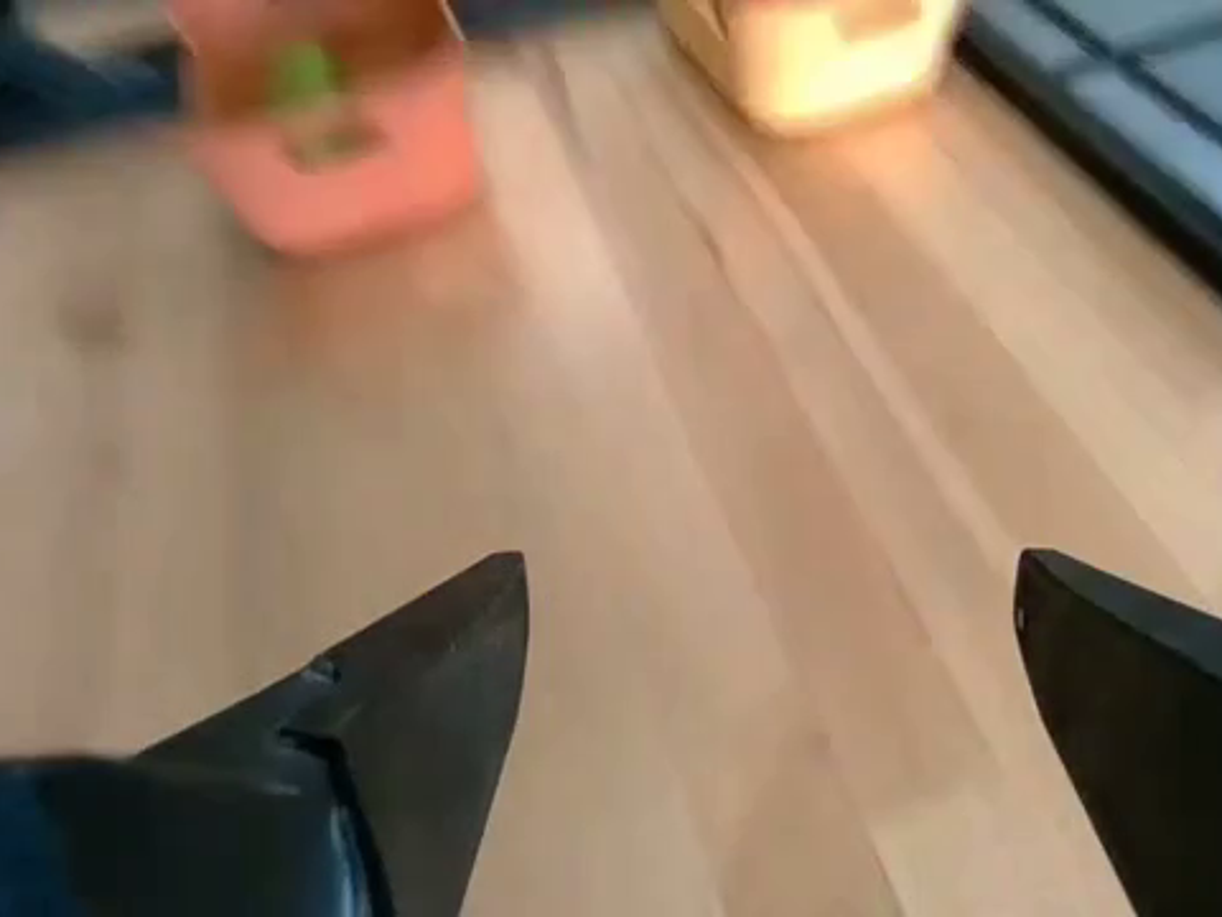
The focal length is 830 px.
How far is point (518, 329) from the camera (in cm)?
38.9
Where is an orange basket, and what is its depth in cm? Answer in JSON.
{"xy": [316, 205], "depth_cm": 40.6}
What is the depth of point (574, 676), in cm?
28.5
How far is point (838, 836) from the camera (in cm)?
24.9
